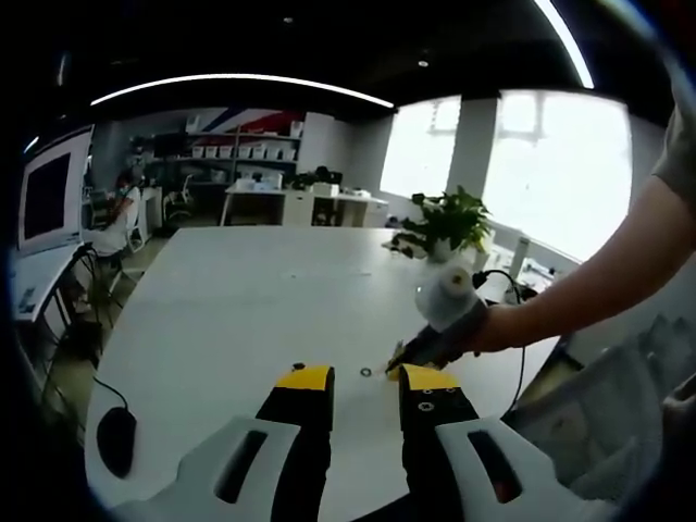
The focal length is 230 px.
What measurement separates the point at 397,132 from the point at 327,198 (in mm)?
2087

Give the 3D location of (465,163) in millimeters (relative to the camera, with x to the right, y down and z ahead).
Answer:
(1431, -1411, 2679)

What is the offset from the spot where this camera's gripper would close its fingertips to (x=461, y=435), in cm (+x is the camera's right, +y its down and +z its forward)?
(3.4, 0.2, -7.2)

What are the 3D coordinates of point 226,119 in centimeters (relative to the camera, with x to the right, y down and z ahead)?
(-315.4, -347.8, 388.4)

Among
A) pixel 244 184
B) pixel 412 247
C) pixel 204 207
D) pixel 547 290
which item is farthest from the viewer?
pixel 204 207

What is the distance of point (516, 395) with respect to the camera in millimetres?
318

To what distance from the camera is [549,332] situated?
0.661 feet

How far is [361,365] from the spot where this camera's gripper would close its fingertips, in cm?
27.7

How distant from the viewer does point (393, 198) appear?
413.5cm

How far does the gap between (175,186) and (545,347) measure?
5.73m

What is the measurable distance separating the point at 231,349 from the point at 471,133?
3.44 meters

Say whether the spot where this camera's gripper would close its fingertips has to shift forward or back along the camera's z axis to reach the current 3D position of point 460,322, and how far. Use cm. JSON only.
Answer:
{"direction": "forward", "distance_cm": 11.3}

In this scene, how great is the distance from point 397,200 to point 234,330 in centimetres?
400.7

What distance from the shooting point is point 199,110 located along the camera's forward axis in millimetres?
3446

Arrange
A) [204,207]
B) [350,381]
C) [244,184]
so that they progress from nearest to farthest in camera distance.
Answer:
[350,381]
[244,184]
[204,207]

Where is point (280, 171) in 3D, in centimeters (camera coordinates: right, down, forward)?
(-183.8, -217.7, 468.0)

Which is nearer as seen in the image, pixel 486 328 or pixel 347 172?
pixel 486 328

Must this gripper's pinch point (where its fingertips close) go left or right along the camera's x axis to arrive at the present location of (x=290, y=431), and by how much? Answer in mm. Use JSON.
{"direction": "left", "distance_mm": 19}

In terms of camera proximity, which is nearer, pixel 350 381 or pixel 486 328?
pixel 486 328

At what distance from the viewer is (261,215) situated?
399.7cm

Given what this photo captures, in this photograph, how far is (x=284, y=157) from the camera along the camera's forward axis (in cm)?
463.7

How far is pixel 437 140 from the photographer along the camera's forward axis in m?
3.17

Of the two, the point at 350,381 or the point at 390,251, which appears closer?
the point at 350,381

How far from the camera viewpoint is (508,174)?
2200 mm

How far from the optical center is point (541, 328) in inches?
8.10

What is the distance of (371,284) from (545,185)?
248.7 cm

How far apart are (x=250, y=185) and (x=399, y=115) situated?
3.19 meters
